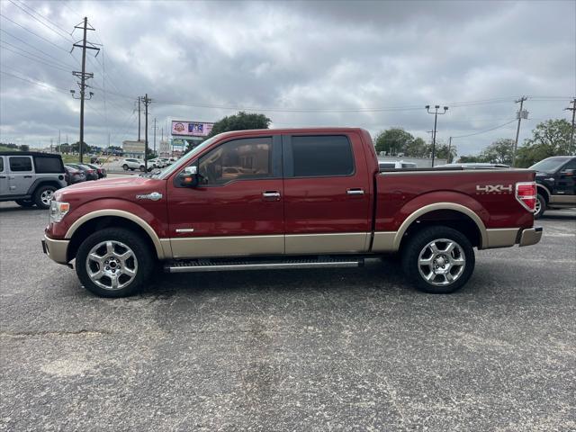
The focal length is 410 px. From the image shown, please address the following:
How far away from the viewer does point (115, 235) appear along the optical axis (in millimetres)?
4590

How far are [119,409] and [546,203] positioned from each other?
497 inches

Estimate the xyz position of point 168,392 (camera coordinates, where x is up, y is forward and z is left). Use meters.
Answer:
(-1.24, 2.86, 0.83)

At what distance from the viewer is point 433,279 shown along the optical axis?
190 inches

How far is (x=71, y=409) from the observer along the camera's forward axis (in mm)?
2689

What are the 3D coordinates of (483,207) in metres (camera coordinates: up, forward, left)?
(0.10, 4.77, -2.28)

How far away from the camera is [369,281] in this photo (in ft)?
17.7

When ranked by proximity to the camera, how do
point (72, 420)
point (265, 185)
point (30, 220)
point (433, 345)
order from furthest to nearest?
point (30, 220), point (265, 185), point (433, 345), point (72, 420)

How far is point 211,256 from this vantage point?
471 centimetres

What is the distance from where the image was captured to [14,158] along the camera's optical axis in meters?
12.4

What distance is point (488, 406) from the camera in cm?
271

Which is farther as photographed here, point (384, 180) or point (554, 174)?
point (554, 174)

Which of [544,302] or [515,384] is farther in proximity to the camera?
[544,302]

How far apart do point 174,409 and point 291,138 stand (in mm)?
3120

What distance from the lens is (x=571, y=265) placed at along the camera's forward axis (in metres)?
6.38

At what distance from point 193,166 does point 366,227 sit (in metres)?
2.10

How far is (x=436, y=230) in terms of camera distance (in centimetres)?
479

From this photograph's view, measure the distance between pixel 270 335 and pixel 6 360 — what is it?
216 cm

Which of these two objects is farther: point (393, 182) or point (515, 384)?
point (393, 182)

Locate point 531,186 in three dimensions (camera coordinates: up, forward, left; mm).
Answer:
(340, 4762, -2830)

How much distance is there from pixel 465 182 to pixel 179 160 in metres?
3.35

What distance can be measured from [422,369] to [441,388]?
0.85 feet

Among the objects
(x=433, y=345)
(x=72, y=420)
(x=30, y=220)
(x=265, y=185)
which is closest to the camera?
(x=72, y=420)
